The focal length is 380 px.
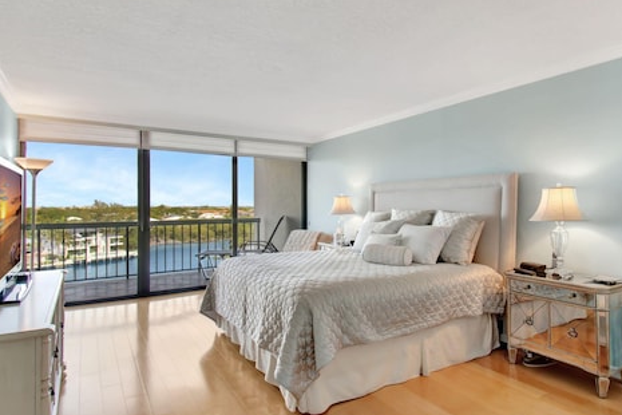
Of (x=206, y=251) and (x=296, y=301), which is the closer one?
(x=296, y=301)

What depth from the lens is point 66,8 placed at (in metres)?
2.26

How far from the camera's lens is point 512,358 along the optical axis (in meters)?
2.86

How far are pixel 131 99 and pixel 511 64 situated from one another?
366cm

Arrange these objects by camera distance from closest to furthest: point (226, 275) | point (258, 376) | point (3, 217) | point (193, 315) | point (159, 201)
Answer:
point (3, 217), point (258, 376), point (226, 275), point (193, 315), point (159, 201)

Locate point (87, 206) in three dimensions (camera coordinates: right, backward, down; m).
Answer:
(-2.98, -5.36, -0.01)

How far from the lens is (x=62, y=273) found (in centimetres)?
286

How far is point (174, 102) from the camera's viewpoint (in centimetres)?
416

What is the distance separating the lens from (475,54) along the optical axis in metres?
2.71

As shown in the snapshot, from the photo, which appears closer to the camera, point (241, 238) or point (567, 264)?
point (567, 264)

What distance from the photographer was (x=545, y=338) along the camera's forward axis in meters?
2.64

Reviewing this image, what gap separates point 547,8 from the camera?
2.05 m

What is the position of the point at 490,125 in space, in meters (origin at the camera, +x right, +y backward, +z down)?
(1.69, -3.40, -0.77)

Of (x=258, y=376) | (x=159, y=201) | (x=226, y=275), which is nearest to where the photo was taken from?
(x=258, y=376)

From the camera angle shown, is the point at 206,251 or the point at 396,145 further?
the point at 206,251

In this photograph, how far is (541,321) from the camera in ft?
8.81

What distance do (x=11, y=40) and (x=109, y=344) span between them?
8.08 feet

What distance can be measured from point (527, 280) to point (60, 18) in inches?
139

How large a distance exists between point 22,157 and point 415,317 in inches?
180

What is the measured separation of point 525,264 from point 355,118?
2761mm

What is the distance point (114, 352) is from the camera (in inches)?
130

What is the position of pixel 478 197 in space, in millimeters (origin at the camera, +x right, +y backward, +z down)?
(1561, -3385, -94)

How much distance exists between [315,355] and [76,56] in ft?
9.06
